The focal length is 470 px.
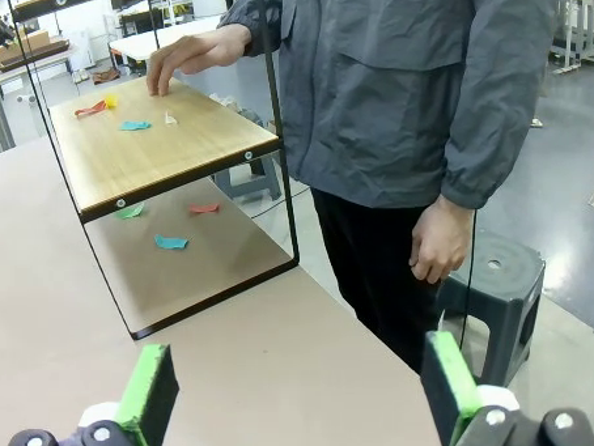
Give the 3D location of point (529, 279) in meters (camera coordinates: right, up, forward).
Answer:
(0.589, -0.143, 1.090)

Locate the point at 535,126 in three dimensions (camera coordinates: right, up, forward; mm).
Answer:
(1437, 573, 2540)

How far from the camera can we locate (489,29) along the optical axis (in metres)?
0.443

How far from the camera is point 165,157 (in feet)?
1.476

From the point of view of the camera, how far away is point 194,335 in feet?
1.539

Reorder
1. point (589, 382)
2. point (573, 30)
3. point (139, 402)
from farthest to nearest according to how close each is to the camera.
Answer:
point (573, 30) → point (589, 382) → point (139, 402)

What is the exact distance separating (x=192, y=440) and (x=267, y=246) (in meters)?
0.276

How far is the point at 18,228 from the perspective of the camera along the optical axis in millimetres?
685

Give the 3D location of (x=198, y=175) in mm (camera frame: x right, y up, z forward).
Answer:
(-92, 44, 431)

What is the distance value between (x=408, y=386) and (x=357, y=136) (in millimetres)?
341

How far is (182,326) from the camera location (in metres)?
0.482

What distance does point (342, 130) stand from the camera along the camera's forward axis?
62.7cm

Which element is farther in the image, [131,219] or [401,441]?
[131,219]

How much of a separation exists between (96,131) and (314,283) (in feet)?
1.069

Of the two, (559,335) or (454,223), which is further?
(559,335)

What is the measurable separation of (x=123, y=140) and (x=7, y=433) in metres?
0.341

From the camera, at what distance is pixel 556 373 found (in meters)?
1.188

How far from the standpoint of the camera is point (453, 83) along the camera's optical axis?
1.774ft

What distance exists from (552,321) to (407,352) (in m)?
0.773

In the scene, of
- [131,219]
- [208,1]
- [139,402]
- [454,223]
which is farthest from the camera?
[208,1]

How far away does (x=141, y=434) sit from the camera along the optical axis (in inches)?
4.03

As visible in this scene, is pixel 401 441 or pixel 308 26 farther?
pixel 308 26

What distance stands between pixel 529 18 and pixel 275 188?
6.725 ft
